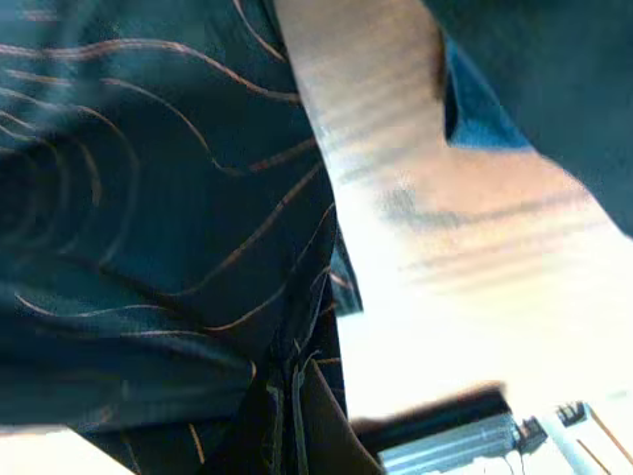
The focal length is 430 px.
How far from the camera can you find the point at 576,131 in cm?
12.1

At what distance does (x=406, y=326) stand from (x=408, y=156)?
0.117m

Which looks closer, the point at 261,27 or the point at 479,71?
the point at 479,71

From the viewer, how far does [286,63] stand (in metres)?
0.160

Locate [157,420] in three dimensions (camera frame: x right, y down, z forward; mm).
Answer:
(-87, 100, 227)

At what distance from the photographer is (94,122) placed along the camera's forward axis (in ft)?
0.520

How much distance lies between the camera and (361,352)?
0.275 metres

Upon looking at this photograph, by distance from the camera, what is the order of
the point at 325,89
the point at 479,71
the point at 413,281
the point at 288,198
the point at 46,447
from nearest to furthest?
the point at 479,71 < the point at 325,89 < the point at 288,198 < the point at 413,281 < the point at 46,447

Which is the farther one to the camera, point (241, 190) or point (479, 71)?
point (241, 190)

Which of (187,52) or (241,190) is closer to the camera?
(187,52)

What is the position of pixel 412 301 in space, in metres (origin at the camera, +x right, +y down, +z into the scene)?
(0.055, 0.037, 0.256)

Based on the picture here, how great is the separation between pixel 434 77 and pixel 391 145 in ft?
0.106

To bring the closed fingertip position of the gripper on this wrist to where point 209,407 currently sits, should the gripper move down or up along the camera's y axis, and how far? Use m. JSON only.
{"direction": "down", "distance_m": 0.057}

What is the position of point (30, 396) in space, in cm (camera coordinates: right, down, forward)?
(-14.9, 8.3, 21.1)

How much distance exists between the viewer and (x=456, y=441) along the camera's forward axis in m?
0.333

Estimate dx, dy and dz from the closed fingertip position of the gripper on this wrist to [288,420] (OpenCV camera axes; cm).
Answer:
(0.3, -0.5, -2.5)

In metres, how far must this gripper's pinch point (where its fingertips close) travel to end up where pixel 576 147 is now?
0.106

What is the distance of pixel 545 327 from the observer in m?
0.299

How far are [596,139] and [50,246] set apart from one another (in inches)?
8.16

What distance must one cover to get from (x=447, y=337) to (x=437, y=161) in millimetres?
132

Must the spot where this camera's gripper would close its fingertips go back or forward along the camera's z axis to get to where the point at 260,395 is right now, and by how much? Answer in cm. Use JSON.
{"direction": "back", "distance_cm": 1.9}

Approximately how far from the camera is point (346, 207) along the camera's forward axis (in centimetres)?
20.5

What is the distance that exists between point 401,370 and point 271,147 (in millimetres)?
189

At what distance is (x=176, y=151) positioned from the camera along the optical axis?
171 mm

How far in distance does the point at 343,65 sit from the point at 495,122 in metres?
0.060

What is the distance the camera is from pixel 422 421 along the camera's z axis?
33.2 centimetres

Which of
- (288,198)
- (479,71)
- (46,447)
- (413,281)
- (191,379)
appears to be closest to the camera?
(479,71)
